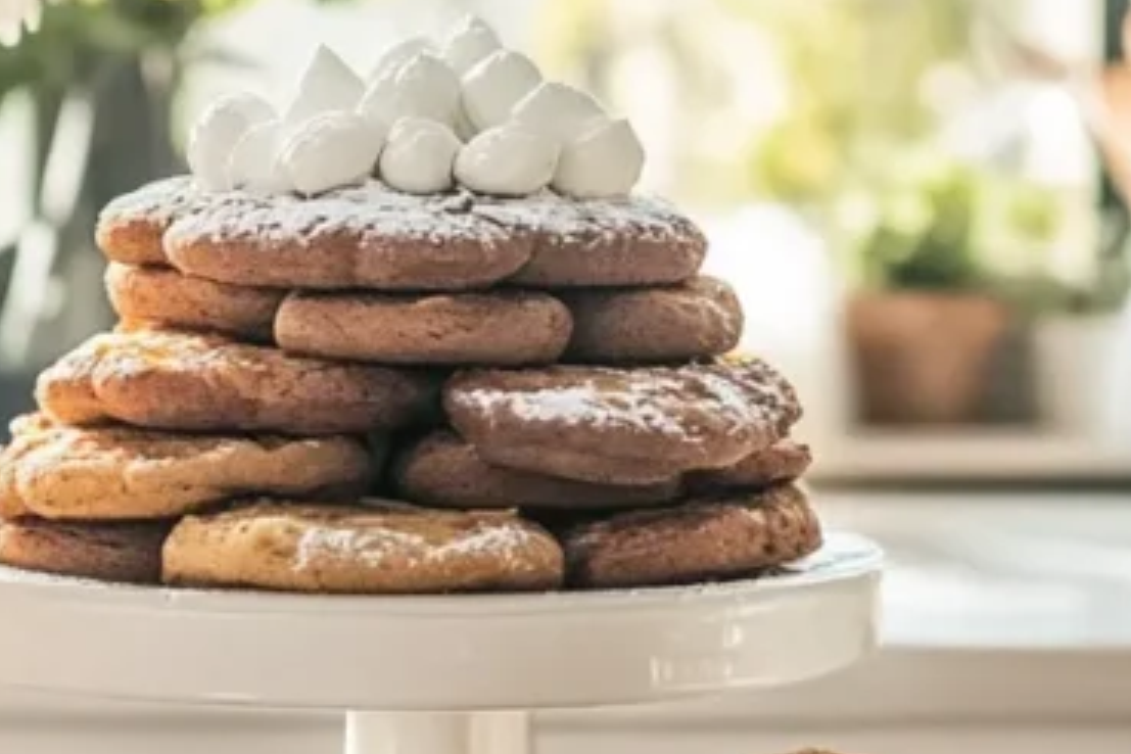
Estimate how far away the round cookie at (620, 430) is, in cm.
201.4
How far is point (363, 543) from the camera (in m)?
1.992
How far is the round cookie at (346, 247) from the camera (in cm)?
204.0
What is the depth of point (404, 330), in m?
2.041
